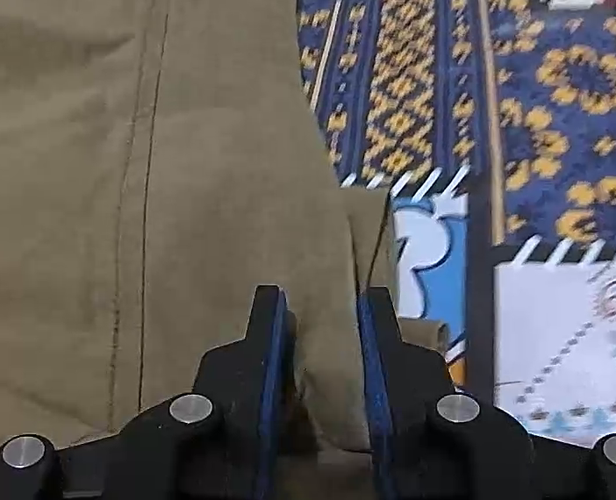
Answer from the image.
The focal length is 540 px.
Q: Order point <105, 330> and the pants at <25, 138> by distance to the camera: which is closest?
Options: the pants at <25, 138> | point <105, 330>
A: point <105, 330>
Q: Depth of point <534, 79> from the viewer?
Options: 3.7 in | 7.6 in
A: 7.6 in
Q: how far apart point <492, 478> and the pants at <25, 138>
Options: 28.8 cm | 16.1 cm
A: 16.1 cm
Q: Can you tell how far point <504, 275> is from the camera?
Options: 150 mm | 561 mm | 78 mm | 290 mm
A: 150 mm
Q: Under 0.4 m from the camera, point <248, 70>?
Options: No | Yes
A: Yes
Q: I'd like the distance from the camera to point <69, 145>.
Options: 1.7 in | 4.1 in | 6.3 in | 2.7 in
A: 6.3 in
